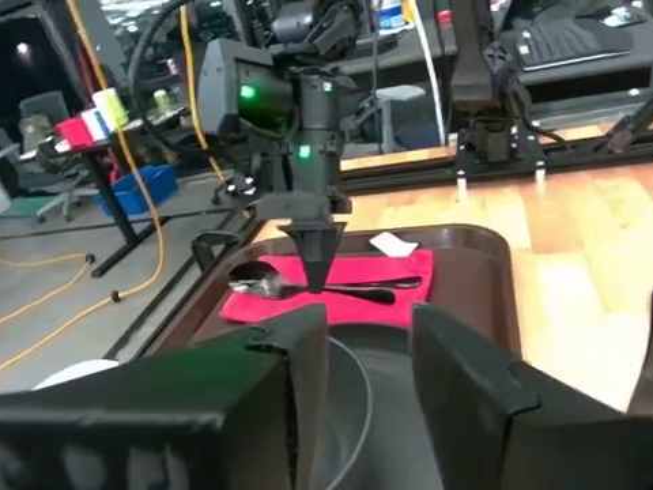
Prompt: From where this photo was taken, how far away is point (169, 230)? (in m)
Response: 3.05

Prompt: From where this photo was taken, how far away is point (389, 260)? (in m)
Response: 0.50

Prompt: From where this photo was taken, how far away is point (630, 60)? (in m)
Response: 0.77

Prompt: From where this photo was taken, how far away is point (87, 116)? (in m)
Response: 2.20

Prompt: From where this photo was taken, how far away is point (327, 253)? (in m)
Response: 0.43

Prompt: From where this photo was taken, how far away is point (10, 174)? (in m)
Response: 4.19

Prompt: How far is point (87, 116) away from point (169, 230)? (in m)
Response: 1.01

